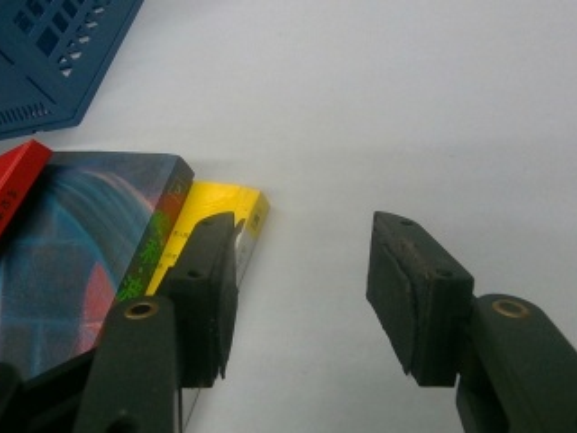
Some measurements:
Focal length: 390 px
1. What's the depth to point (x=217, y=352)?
7.5cm.
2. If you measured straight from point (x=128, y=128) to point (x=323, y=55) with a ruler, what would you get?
13.9cm.
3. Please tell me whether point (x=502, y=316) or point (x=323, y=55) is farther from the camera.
Point (x=323, y=55).
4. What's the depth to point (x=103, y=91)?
30.3cm.
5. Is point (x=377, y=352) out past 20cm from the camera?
No.
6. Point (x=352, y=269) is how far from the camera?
16.4cm.
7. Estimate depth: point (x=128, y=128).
26.5cm.
